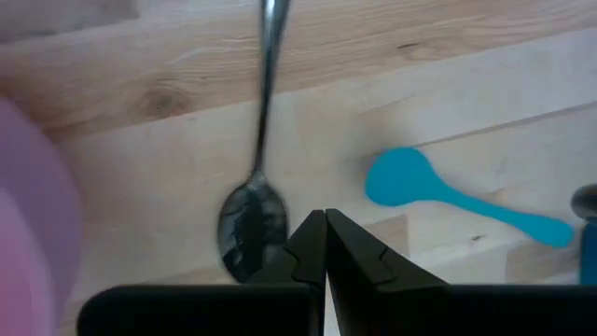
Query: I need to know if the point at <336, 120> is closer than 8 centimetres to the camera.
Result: no
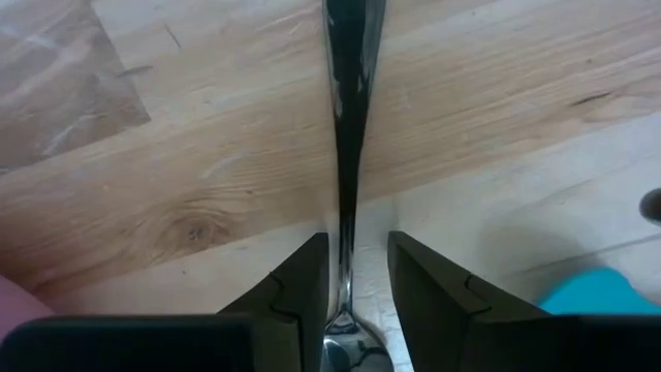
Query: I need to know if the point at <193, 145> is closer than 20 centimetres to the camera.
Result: yes
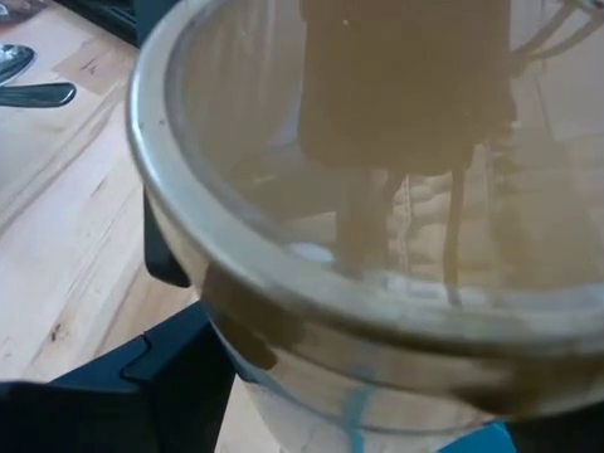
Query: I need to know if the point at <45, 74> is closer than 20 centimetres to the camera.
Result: no
